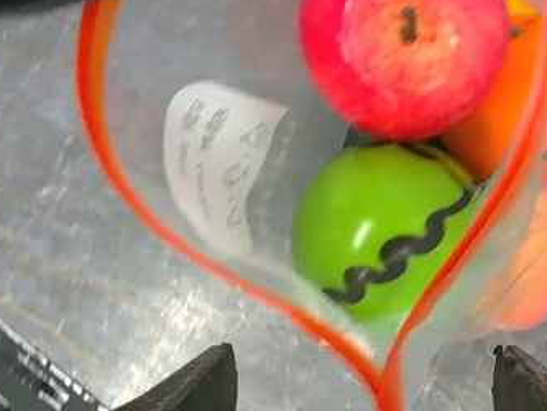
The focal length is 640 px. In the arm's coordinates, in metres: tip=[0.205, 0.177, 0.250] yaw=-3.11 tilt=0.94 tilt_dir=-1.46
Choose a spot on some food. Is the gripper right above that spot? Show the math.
Food: pixel (401, 15)
Where the gripper would land: (413, 328)
Gap right in the image ≈ 0.006 m
Gap up in the image ≈ 0.111 m
Image right, in the arm's axes = (cos(yaw), sin(yaw)) = (cos(-3.11), sin(-3.11)) = (-1.000, -0.032)
Image up, in the arm's axes = (-sin(yaw), cos(yaw)) = (0.032, -1.000)
Move = gap right × image right + gap up × image up = 0.006 × (-1.000, -0.032) + 0.111 × (0.032, -1.000) = (-0.002, -0.111) m
New position = tip + move = (0.205, 0.177) + (-0.002, -0.111) = (0.203, 0.066) m
Length of the move = √((-0.002)² + (-0.111)²) = 0.111 m
Lined up (within 0.02 m)? 0.111 ≥ 0.02, so no
